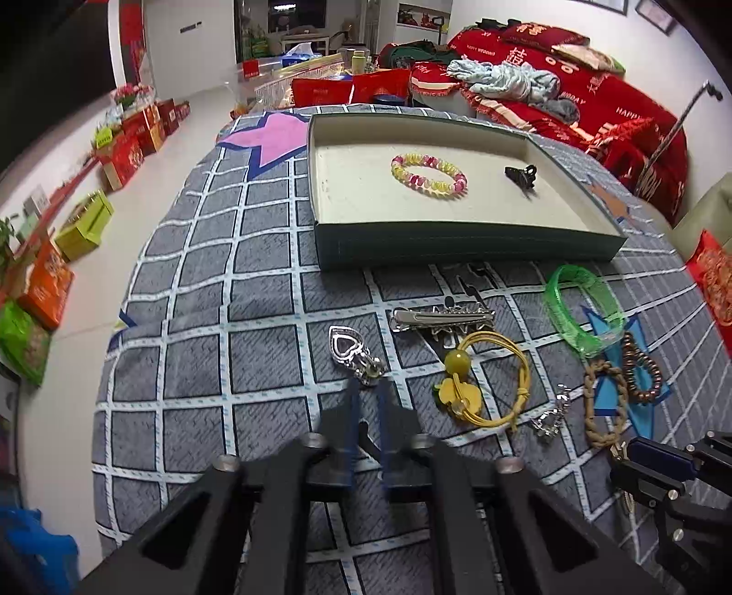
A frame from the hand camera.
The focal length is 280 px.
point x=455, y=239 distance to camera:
16.3cm
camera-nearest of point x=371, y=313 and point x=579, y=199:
Point x=371, y=313
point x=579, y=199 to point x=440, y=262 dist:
22.8cm
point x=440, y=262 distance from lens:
18.0cm
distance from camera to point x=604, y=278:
19.5cm
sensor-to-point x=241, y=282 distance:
16.1cm
